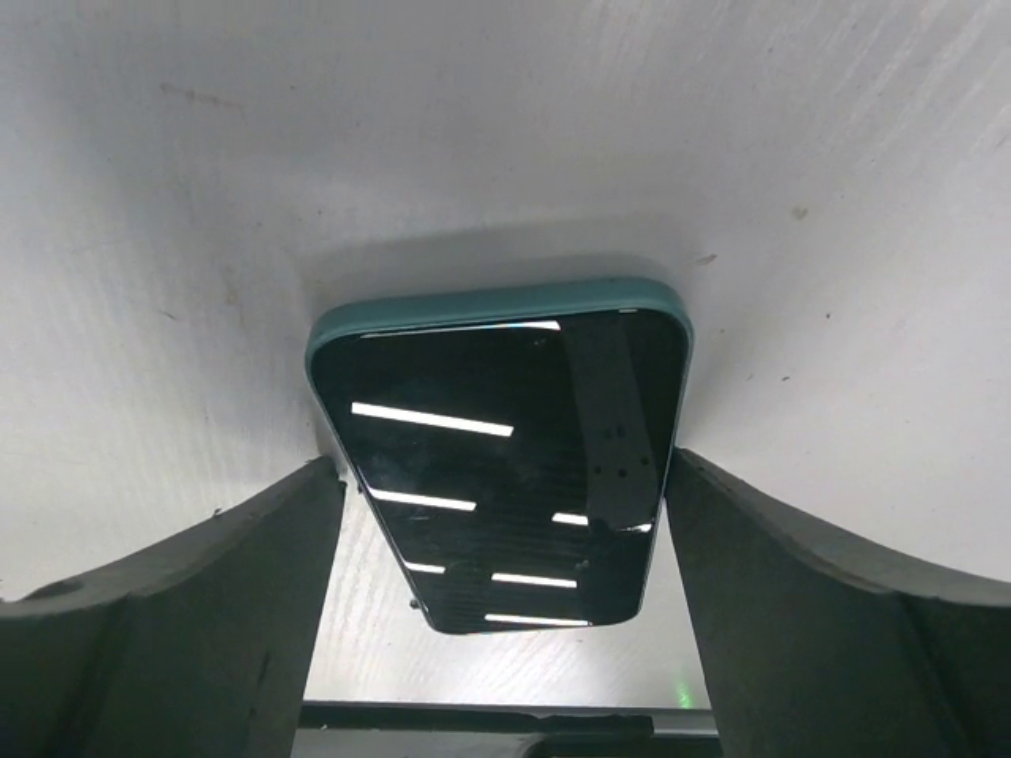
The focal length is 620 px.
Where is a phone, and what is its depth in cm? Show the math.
Position in the image: (503, 457)
Edges: (357, 481), (667, 462)
Apparent span = √((667 − 357)² + (481 − 462)²) = 311 px
Physical span ≈ 6.8 cm
Distance from the camera = focal length × physical span ÷ apparent span = 620 × 6.8 ÷ 311 = 13.6 cm
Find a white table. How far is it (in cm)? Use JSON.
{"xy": [474, 142], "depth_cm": 9.2}
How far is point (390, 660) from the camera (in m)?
0.247
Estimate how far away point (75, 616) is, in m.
0.055
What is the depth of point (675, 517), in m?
0.135
